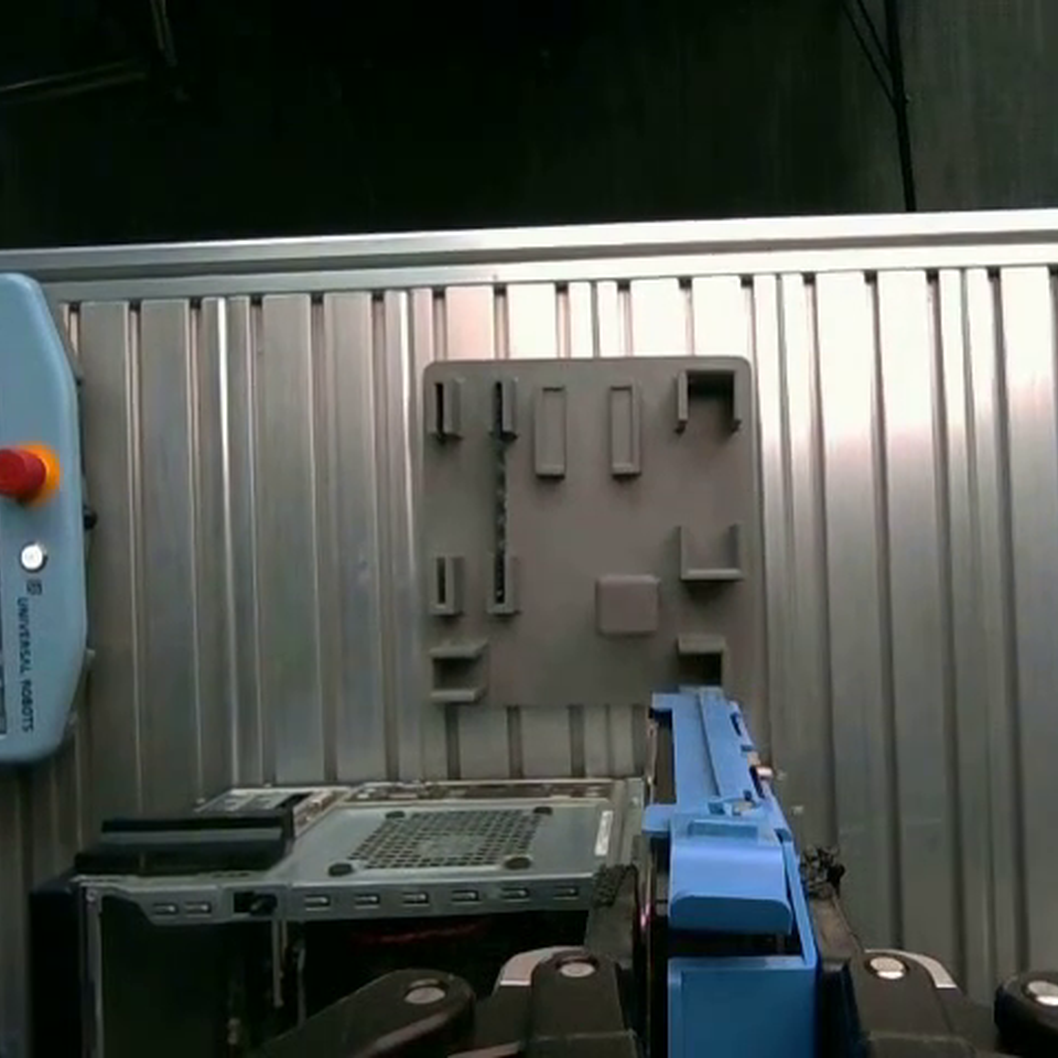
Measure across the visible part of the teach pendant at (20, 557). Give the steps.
Physical size ~ 28.9 cm
Edge pixels: (20, 276), (20, 761)
Apparent size = 761 - 276 = 485 px
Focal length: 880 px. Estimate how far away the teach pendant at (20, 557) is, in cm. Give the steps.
Depth = focal length * physical size / apparent size = 880 * 28.9 / 485 = 52.4 cm
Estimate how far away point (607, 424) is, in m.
0.546
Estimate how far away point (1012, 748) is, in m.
0.553
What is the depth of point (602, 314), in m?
0.557
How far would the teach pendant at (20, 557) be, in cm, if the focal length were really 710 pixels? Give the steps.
Depth = focal length * physical size / apparent size = 710 * 28.9 / 485 = 42.3 cm
